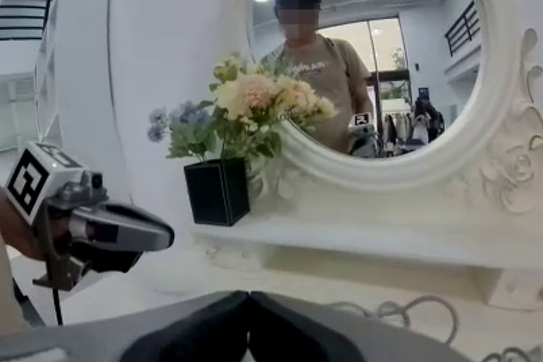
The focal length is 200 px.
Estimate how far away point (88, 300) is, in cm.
31.8
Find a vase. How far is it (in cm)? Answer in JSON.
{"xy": [216, 183], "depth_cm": 35.7}
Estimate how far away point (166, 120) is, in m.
0.458
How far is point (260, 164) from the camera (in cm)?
42.7
